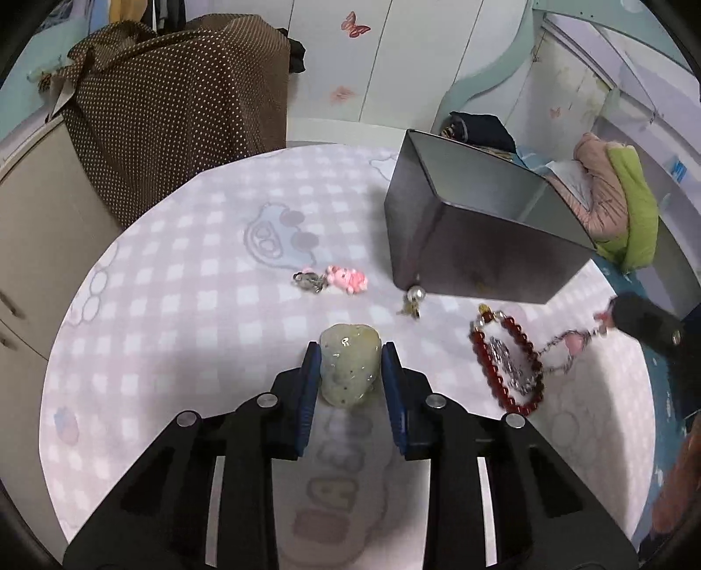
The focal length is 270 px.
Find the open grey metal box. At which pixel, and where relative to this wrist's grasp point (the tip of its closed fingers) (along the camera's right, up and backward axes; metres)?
(473,262), offset (0.070, 0.046, -0.012)

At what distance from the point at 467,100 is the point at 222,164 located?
1.201m

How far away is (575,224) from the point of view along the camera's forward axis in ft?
0.503

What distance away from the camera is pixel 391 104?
3.523 ft

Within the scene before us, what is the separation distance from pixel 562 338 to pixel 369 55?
125.5cm

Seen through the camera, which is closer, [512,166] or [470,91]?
[512,166]

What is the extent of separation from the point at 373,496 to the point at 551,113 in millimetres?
1843

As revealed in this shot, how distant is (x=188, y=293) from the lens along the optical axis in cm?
13.7

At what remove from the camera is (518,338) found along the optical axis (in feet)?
0.506

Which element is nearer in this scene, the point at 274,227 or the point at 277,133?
the point at 274,227

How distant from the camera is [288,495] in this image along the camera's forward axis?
8.7cm

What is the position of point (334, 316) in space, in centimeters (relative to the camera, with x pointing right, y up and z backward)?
(-0.9, -1.9, -14.6)

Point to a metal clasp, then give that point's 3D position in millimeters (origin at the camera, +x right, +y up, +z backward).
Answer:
[313,281], at (-22, 0, -158)

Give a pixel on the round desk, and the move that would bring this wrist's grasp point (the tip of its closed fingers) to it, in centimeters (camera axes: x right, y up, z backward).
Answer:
(175, 307), offset (-10.1, 2.1, 0.1)

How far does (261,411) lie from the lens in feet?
0.237

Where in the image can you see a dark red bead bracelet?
(503, 364)

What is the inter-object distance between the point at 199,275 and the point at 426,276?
0.449 ft

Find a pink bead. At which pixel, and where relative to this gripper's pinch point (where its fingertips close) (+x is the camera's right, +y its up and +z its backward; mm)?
[572,344], offset (183, -17, -31)

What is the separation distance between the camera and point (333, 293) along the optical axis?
155 millimetres

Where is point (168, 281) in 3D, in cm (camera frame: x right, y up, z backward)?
(-11.2, 0.1, -13.9)

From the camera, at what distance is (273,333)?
0.134m
